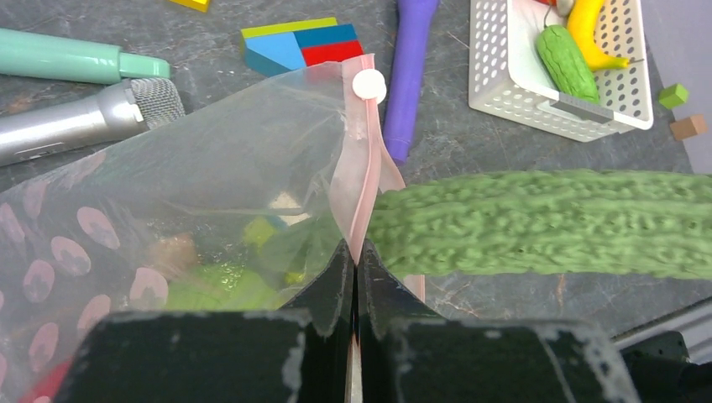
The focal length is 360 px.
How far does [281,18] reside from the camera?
0.380 m

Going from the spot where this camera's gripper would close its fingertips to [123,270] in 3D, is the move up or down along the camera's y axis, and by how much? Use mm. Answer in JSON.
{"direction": "down", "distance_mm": 33}

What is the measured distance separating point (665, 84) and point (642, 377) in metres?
0.490

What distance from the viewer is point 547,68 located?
0.481 metres

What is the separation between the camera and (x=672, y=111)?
57.9 cm

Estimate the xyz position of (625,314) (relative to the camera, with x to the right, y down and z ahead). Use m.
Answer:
(0.336, 0.142, 0.457)

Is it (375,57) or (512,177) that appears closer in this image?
(512,177)

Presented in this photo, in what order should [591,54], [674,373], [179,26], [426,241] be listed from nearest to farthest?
[426,241] → [179,26] → [674,373] → [591,54]

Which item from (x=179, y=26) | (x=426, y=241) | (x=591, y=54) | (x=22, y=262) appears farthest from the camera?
(x=591, y=54)

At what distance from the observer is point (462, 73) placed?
0.446 m

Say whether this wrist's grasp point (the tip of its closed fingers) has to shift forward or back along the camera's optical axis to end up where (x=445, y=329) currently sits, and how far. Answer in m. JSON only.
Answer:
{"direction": "back", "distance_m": 0.116}

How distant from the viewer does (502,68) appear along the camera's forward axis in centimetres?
37.4

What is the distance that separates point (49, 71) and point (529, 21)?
0.548m

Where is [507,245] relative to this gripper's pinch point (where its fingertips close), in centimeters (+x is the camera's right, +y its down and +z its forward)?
(6.4, 0.0, 0.5)

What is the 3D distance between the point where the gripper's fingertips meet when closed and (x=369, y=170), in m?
0.033

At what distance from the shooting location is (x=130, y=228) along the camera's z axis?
27.5cm

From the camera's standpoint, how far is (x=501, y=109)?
42.9 cm

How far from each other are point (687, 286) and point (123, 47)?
74.4cm

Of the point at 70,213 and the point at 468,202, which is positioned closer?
the point at 468,202

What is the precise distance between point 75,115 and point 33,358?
0.577ft

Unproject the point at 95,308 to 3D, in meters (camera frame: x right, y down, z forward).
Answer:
(-0.199, 0.079, 0.268)

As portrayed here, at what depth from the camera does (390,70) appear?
0.412 meters

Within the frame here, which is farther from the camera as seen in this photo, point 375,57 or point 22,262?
point 375,57

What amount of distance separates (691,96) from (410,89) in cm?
52.1

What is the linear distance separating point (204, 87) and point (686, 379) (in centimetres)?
55.1

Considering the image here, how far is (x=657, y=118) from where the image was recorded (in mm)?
563

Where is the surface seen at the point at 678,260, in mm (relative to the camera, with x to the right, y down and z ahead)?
(126, 23, 142)
